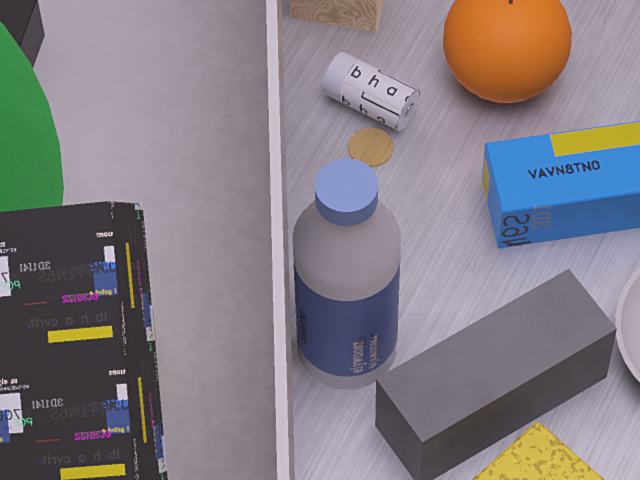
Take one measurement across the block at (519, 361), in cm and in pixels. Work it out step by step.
True size ≈ 13.0 cm
Edges: (386, 440), (603, 312)
Size in pixels = √((603 − 386)² + (440 − 312)²) = 252 px
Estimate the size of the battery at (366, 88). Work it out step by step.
True size ≈ 5.4 cm
Edges: (327, 69), (413, 112)
Size in pixels = √((413 − 327)² + (112 − 69)²) = 96 px
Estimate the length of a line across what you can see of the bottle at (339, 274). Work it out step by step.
True size ≈ 5.2 cm
Edges: (294, 274), (399, 274)
Size in pixels = 399 − 294 = 105 px
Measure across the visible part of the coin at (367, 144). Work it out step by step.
True size ≈ 2.5 cm
Edges: (352, 137), (391, 155)
Size in pixels = √((391 − 352)² + (155 − 137)²) = 43 px
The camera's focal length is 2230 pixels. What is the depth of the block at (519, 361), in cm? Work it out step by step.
Depth = focal length × true size ÷ size in pixels = 2230 × 13.0 ÷ 252 = 115.0 cm
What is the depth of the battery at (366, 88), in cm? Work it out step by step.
Depth = focal length × true size ÷ size in pixels = 2230 × 5.4 ÷ 96 = 125.4 cm
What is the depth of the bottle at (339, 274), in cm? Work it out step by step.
Depth = focal length × true size ÷ size in pixels = 2230 × 5.2 ÷ 105 = 110.4 cm
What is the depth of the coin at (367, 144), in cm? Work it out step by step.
Depth = focal length × true size ÷ size in pixels = 2230 × 2.5 ÷ 43 = 129.7 cm
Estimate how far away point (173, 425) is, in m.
1.163
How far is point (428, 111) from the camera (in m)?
1.267
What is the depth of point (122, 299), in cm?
86.2
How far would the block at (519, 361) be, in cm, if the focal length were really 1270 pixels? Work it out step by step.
Depth = focal length × true size ÷ size in pixels = 1270 × 13.0 ÷ 252 = 65.5 cm
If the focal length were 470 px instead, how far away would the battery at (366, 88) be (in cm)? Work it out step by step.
Depth = focal length × true size ÷ size in pixels = 470 × 5.4 ÷ 96 = 26.4 cm
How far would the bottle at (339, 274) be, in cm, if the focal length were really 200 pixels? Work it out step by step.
Depth = focal length × true size ÷ size in pixels = 200 × 5.2 ÷ 105 = 9.9 cm
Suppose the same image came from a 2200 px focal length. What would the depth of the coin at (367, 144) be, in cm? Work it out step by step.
Depth = focal length × true size ÷ size in pixels = 2200 × 2.5 ÷ 43 = 127.9 cm
